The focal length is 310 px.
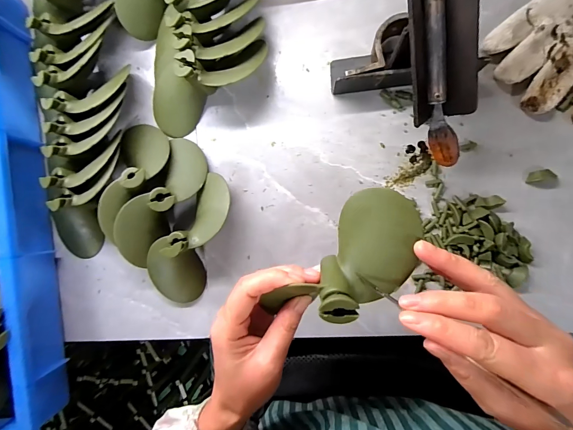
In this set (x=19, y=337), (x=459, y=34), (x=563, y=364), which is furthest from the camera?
(x=19, y=337)

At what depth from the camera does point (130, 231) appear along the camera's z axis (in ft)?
1.106

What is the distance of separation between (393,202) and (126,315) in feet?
1.141

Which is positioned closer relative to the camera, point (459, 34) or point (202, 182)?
point (459, 34)

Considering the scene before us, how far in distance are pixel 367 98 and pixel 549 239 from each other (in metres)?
0.240

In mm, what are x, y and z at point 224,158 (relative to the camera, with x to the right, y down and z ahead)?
(-74, -67, 368)

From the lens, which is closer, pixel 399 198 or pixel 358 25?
pixel 399 198

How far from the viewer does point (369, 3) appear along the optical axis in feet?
1.148

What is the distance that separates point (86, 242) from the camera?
38.3 cm

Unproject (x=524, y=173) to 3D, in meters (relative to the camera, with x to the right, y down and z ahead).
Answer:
(0.246, -0.043, 0.337)

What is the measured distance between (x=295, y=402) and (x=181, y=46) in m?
0.427

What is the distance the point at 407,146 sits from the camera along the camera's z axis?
34.9 cm

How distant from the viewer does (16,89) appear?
35.6 cm

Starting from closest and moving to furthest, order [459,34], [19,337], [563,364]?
[563,364], [459,34], [19,337]

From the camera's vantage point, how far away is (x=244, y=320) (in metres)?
0.246

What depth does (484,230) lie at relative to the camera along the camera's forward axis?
0.331 m

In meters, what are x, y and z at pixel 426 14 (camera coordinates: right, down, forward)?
(0.112, -0.161, 0.256)

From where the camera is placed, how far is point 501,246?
31.9 centimetres

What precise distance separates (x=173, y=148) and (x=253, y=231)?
139 millimetres

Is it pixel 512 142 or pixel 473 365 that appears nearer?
pixel 473 365

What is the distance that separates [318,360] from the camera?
380 mm

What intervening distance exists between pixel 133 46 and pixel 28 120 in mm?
159

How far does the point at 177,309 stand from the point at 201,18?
337 millimetres
